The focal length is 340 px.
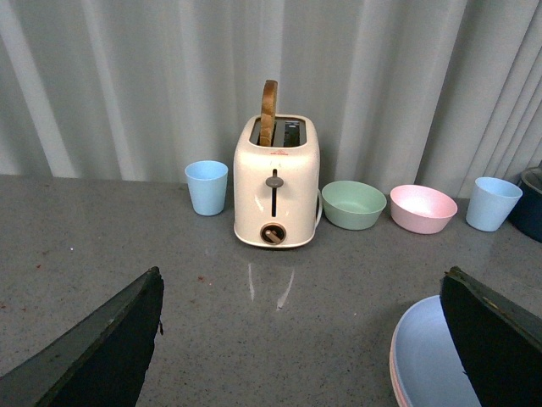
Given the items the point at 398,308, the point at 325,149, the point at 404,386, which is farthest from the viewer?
the point at 325,149

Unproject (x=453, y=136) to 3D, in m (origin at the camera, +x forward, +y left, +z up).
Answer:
(0.658, -0.358, 0.140)

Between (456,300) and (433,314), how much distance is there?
38.0 centimetres

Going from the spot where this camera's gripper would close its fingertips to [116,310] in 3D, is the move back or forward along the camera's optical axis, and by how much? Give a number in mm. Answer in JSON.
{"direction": "back", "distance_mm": 25}

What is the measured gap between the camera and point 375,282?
1.663ft

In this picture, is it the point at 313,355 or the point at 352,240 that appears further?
the point at 352,240

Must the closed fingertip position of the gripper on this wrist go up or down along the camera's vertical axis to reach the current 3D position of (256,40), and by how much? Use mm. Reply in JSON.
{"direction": "up", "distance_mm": 319}

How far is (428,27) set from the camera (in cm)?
55.5

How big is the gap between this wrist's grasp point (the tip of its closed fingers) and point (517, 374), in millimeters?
55

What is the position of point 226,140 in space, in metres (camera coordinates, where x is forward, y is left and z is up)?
(0.715, 0.093, 0.144)

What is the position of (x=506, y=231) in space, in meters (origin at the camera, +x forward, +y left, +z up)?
(0.636, -0.449, -0.043)

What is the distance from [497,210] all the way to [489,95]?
207 mm

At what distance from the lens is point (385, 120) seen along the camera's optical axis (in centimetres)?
67.2

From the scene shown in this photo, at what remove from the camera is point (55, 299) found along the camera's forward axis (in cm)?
45.7

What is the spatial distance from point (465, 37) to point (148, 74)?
578 mm

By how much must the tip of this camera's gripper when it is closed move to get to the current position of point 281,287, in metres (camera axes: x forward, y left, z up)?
(0.392, -0.007, -0.094)

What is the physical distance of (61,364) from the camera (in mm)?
62

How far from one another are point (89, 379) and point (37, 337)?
0.441 m

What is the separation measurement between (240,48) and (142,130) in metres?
0.264

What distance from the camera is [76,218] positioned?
62.6 centimetres

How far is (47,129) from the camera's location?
2.301 ft

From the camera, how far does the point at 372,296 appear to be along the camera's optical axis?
19.08 inches

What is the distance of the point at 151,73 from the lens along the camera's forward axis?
0.644 m

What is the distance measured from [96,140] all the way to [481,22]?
771 millimetres

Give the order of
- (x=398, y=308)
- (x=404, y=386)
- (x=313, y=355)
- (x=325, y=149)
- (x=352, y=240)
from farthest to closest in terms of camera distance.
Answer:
(x=325, y=149) > (x=352, y=240) > (x=398, y=308) > (x=313, y=355) > (x=404, y=386)

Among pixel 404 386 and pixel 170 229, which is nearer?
pixel 404 386
